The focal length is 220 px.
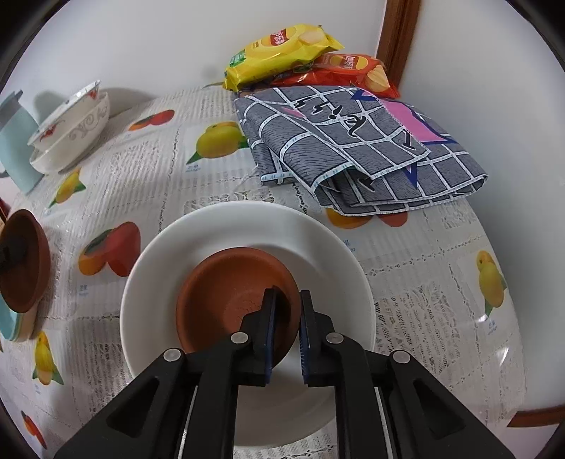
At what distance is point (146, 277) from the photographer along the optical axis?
0.10 m

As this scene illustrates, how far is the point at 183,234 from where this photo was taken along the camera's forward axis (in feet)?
0.35

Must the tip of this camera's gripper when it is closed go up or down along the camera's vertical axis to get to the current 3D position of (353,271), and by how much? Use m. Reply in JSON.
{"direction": "up", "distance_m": 0.022}

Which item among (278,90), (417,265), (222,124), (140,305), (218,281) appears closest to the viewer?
(140,305)

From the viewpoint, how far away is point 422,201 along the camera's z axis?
7.32 inches

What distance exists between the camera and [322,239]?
110 millimetres

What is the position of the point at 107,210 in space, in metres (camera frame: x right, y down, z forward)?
(-0.195, -0.033, 0.176)

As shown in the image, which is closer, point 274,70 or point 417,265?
point 417,265

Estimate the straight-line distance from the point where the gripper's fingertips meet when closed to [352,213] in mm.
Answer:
82

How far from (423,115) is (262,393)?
362 millimetres

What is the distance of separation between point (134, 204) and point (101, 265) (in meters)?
0.07

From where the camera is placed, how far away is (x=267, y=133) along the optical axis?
0.16 m

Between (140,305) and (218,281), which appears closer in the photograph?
(140,305)

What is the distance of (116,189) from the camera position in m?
0.19

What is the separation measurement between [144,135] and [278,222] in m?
0.28

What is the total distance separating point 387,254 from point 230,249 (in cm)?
12.4

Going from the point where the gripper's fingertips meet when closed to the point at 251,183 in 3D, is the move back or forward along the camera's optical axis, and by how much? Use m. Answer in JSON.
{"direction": "forward", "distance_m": 0.064}

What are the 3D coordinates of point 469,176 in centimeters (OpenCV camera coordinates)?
(20.3, -7.2, 17.1)

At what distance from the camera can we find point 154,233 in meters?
0.17

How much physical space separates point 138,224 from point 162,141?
5.15 inches

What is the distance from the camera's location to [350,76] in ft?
0.81

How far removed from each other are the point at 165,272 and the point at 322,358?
3.52 inches

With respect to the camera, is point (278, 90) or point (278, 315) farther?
point (278, 90)

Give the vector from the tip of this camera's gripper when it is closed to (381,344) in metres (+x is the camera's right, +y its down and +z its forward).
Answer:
(0.066, 0.037, 0.003)

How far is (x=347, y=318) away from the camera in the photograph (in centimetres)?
9.8

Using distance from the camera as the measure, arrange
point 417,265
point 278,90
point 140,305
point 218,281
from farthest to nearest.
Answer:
1. point 278,90
2. point 417,265
3. point 218,281
4. point 140,305

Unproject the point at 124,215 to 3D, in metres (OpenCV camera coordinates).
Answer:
(-0.163, -0.026, 0.174)
